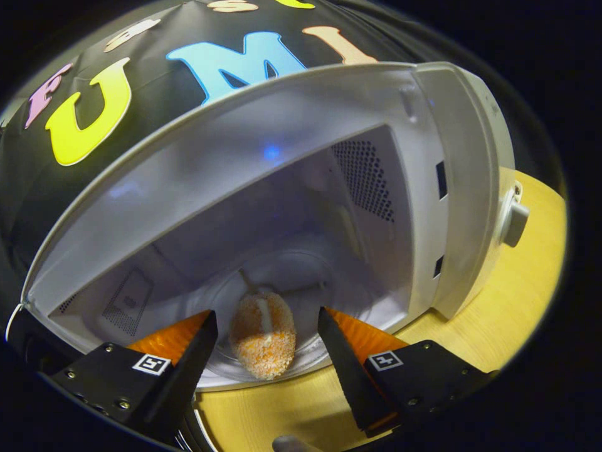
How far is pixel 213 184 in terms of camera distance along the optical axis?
60mm

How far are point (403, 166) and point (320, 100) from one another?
51mm

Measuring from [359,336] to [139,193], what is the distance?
0.134 metres

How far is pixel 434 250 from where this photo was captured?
0.381ft

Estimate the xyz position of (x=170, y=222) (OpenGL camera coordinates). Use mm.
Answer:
(-45, 2, -59)

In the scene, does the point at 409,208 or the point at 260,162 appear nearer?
the point at 260,162

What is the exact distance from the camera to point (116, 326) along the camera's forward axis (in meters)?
0.120

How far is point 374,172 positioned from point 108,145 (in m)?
0.510

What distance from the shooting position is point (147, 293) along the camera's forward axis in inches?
8.07

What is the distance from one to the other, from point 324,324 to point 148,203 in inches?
5.37

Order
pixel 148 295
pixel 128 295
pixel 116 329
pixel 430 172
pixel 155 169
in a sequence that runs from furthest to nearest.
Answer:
pixel 148 295, pixel 128 295, pixel 116 329, pixel 430 172, pixel 155 169

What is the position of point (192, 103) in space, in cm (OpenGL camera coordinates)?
(-21.8, 30.8, -31.3)

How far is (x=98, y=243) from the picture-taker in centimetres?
4.9

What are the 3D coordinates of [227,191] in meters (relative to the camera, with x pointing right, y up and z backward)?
(-0.024, 0.013, -0.062)

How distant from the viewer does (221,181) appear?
0.197ft

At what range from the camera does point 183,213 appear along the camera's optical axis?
0.060 metres

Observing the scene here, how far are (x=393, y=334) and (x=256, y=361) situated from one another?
0.148m

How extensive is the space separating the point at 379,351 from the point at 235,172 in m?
0.116

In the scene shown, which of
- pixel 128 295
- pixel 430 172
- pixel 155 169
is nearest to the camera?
pixel 155 169

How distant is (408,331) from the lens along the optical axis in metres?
0.170

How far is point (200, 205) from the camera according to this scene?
0.061m

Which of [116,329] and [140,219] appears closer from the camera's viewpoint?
[140,219]

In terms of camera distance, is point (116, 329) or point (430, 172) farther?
point (116, 329)
